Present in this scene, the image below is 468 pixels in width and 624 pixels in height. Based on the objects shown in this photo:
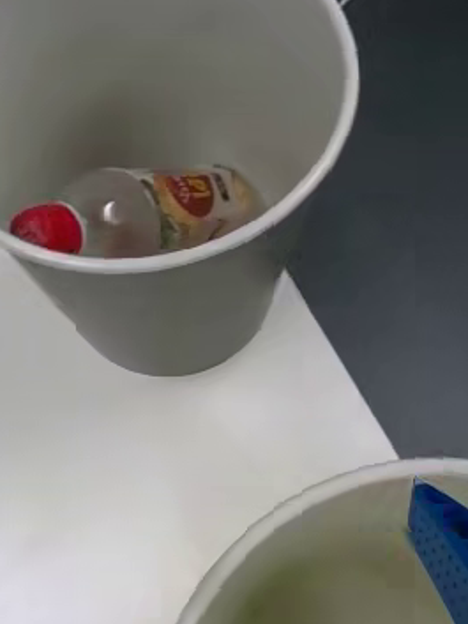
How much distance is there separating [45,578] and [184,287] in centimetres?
25.6

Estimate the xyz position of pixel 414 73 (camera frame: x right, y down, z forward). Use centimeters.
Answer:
(39.3, -52.4, 157.3)

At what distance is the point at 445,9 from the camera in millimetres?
1649

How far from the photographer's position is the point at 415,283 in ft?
4.50

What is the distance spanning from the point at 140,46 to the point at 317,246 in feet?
3.26

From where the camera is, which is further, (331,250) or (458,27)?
(458,27)

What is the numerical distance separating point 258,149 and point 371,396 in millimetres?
876

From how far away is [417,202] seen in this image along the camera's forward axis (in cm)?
144.1

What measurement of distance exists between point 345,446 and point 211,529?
108 mm

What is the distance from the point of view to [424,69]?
5.176 feet

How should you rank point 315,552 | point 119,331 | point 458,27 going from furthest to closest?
point 458,27
point 119,331
point 315,552

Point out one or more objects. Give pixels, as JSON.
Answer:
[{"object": "plastic bottle", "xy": [135, 209]}]

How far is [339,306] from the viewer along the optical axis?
4.430ft

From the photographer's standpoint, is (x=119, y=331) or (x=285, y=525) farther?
(x=119, y=331)

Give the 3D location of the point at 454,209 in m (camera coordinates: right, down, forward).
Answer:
(0.435, -0.204, 1.436)

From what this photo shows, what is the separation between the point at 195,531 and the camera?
46.7 centimetres

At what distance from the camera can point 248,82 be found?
43.7 centimetres

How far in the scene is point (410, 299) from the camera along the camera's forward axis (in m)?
1.36
